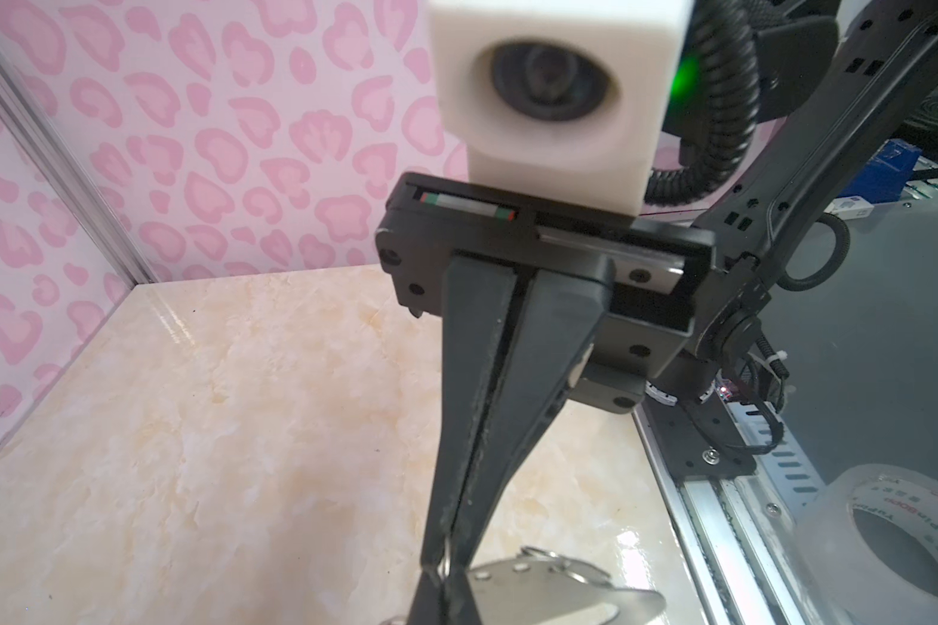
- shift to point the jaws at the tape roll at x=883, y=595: 28.9 centimeters right, 15.6 centimeters down
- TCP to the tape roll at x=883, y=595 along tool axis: 10.2 centimeters
